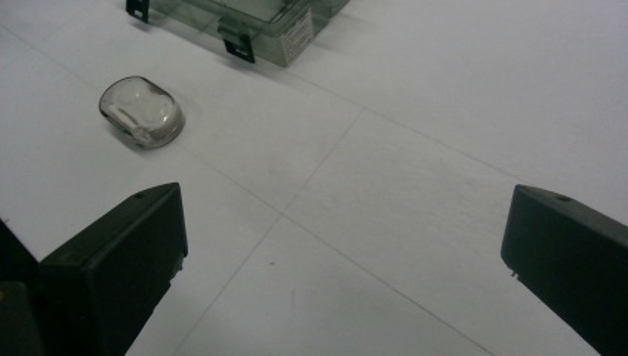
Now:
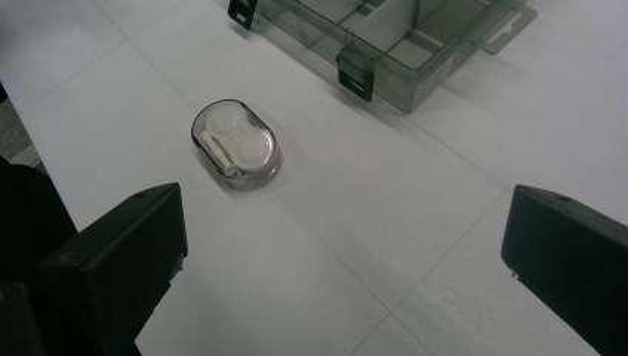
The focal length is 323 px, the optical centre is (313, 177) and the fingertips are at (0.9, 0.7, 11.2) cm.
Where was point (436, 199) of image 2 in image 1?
[311, 125]
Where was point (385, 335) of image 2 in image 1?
[277, 231]
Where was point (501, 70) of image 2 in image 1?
[356, 25]
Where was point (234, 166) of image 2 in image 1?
[140, 128]
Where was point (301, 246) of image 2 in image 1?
[206, 181]
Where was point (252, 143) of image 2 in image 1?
[154, 107]
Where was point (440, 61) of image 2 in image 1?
[296, 16]
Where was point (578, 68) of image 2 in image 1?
[410, 17]
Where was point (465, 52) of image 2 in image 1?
[322, 13]
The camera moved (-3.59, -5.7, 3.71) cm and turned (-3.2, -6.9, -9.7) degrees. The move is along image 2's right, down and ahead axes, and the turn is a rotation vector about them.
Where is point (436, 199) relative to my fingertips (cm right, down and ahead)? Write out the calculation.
In image 1: (311, 125)
Lens distortion: small
Corrected for the turn = (311, 125) rotated by (3.2, 6.9, 9.7) degrees = (361, 110)
Shift in y = 110 - 199 = -89 px
Pixels from centre = 110 - 177 = -67 px
Depth = (focal length · move down - pixels from centre · move ahead) / shift = (323 · (-5.7) - (-67) · 3.71) / (-89) = (-1841.1 - (-248.57)) / (-89) = -1592.53 / (-89) = 17.9 cm
Right of the camera = (x - centre x) · depth / focal length = (436 - 313) · 17.9 / 323 = 6.8 cm
Down from the camera = (y - centre y) · depth / focal length = (199 - 177) · 17.9 / 323 = 1.2 cm
From the fingertips = (right, down, depth) - fingertips = (6.8, 1.2, 17.9) - (0.9, 0.7, 11.2) = (5.9, 0.5, 6.7) cm
Would closing now pinch that exact spot? no
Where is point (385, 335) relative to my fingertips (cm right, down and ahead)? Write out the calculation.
In image 1: (277, 231)
Lens distortion: small
Corrected for the turn = (277, 231) rotated by (3.2, 6.9, 9.7) degrees = (309, 209)
Shift in y = 209 - 335 = -126 px
Pixels from centre = 209 - 177 = 32 px
Depth = (focal length · move down - pixels from centre · move ahead) / shift = (323 · (-5.7) - 32 · 3.71) / (-126) = (-1841.1 - 118.72) / (-126) = -1959.82 / (-126) = 15.6 cm
Right of the camera = (x - centre x) · depth / focal length = (385 - 313) · 15.6 / 323 = 3.5 cm
Down from the camera = (y - centre y) · depth / focal length = (335 - 177) · 15.6 / 323 = 7.6 cm
From the fingertips = (right, down, depth) - fingertips = (3.5, 7.6, 15.6) - (0.9, 0.7, 11.2) = (2.6, 6.9, 4.4) cm
Would closing now pinch that exact spot? no
